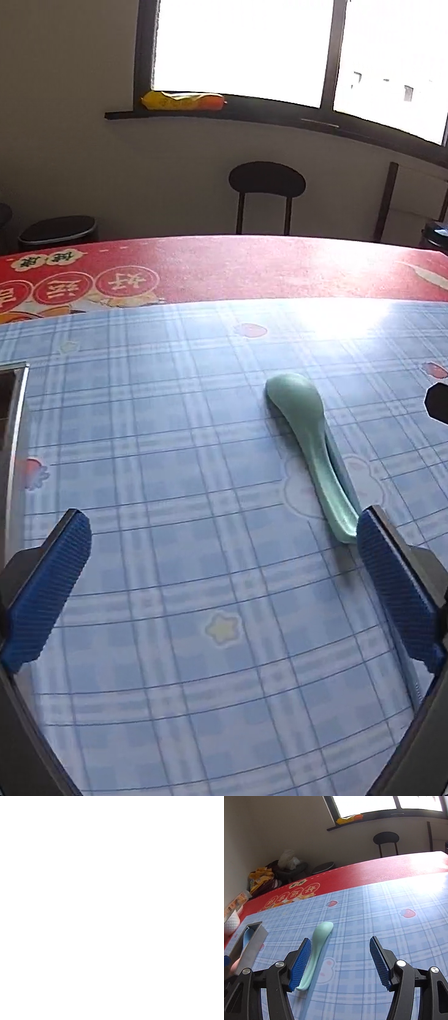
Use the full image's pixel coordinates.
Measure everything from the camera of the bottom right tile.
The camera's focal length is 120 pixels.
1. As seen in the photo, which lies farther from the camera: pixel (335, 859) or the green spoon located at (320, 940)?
pixel (335, 859)
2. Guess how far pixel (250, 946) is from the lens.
about 22.8 cm
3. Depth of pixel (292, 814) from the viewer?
about 88.9 cm
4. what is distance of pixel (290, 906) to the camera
about 37.5 cm
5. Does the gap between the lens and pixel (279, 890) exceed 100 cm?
no
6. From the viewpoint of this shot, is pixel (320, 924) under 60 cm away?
yes
